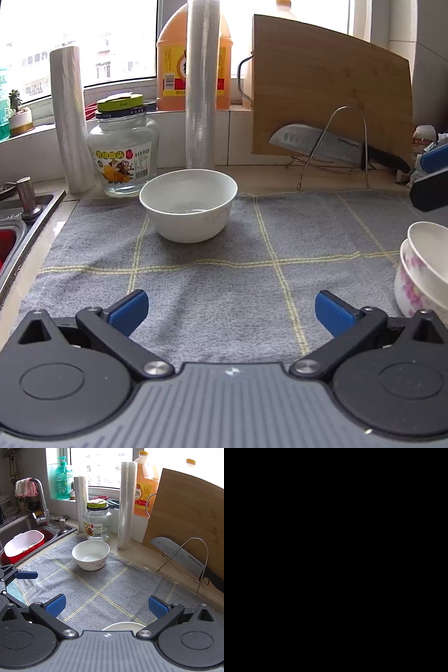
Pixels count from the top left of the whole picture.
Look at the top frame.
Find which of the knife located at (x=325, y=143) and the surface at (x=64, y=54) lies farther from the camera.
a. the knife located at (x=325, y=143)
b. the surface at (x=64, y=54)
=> a. the knife located at (x=325, y=143)
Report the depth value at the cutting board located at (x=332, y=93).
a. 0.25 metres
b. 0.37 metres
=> b. 0.37 metres
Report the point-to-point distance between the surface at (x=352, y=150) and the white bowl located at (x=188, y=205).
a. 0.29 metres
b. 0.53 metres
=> a. 0.29 metres
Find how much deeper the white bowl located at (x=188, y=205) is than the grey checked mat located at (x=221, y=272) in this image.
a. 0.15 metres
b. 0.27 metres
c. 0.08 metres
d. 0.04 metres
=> c. 0.08 metres
